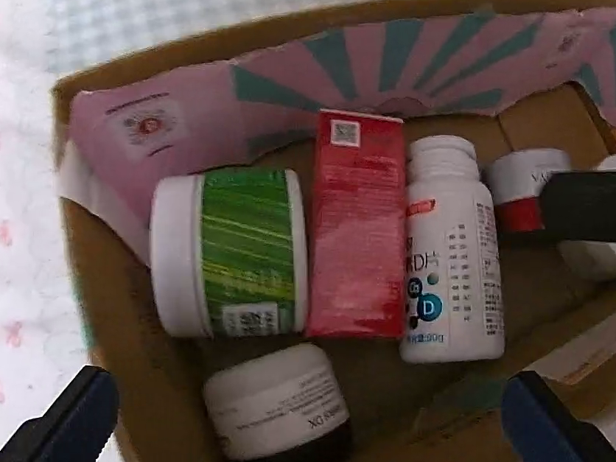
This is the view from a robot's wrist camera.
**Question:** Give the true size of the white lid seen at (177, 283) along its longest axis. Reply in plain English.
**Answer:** The longest side of the white lid seen at (177, 283) is approximately 6.3 cm.

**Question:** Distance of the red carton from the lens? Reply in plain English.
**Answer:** From the viewpoint of this photo, the red carton is 18.8 cm away.

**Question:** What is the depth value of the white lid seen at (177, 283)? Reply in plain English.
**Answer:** The camera sees the white lid seen at (177, 283) at a depth of 16.5 cm.

